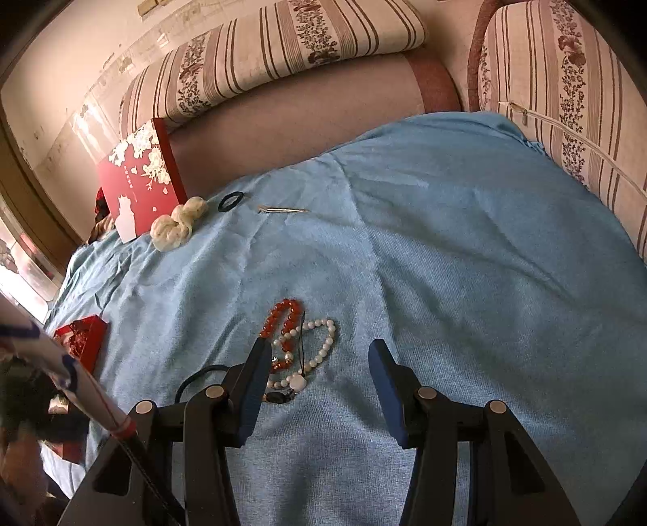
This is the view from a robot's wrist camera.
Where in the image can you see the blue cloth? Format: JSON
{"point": [465, 263]}
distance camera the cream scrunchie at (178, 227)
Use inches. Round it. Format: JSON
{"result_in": 15}
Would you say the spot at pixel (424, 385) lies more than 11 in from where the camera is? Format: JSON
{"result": false}
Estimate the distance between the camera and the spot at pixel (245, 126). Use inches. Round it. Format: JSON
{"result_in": 17}
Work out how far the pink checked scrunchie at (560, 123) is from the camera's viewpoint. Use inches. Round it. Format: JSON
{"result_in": null}
